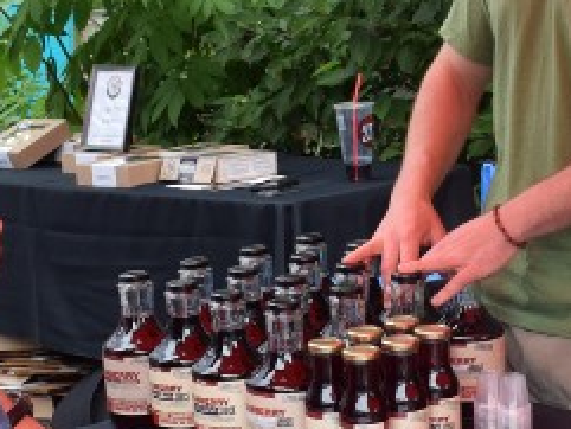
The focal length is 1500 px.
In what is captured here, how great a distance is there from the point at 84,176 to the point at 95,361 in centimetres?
52

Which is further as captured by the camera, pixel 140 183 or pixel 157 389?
pixel 140 183

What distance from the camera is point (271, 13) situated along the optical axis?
525cm

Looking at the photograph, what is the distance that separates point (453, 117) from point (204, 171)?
1538mm

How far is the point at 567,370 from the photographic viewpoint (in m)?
2.25

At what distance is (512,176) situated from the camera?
2.38 meters

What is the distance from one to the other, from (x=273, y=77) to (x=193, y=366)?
3.46 metres

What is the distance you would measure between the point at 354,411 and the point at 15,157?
118 inches

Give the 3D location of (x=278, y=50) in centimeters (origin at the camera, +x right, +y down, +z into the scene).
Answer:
(-3, -59, 538)

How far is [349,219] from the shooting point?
387 cm

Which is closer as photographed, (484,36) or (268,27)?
(484,36)

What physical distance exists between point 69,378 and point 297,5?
1712 mm

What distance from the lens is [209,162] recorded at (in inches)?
159

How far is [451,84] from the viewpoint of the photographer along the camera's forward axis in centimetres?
258

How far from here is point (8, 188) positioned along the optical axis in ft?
14.2

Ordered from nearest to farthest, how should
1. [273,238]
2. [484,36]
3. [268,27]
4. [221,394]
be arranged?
1. [221,394]
2. [484,36]
3. [273,238]
4. [268,27]

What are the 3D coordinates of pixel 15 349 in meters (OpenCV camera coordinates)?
(-0.77, 0.38, 4.36)

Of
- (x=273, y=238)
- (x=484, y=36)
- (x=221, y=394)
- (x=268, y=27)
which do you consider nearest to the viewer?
(x=221, y=394)

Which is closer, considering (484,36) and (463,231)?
(463,231)

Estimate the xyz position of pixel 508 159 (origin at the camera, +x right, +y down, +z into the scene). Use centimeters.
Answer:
(36, -9, 239)

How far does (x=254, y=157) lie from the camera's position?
13.3ft

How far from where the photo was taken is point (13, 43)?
546 cm

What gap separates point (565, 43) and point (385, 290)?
509 millimetres
